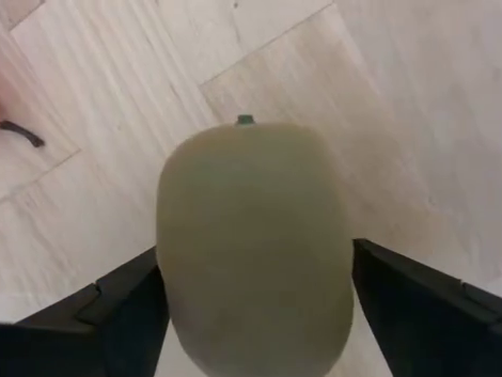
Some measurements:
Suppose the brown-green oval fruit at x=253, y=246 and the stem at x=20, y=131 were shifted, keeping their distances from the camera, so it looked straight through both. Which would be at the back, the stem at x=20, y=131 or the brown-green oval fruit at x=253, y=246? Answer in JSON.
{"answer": "the stem"}
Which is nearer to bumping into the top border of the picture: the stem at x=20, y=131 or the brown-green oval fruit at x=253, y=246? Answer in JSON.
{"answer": "the stem"}
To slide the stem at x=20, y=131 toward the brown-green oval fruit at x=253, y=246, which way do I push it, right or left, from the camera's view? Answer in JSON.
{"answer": "right"}
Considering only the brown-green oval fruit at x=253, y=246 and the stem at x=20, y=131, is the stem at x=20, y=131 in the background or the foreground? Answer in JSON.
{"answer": "the background"}
